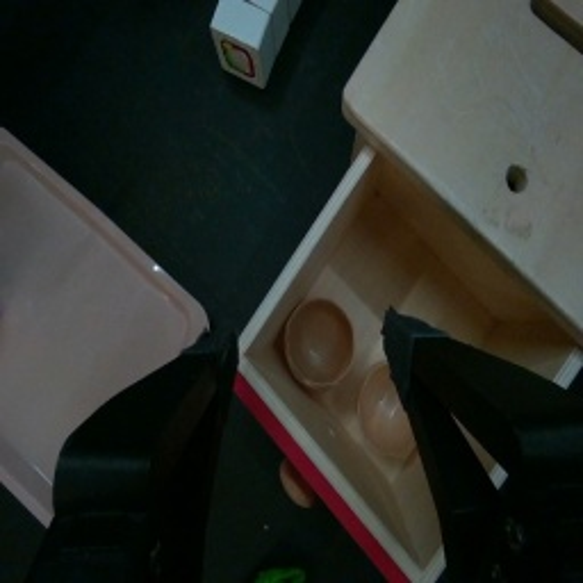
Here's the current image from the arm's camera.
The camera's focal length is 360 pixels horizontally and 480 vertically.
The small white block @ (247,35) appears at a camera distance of 9.1 in.
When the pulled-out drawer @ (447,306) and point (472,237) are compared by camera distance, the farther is the pulled-out drawer @ (447,306).
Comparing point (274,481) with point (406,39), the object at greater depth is point (274,481).
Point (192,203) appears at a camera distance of 10.3 in.
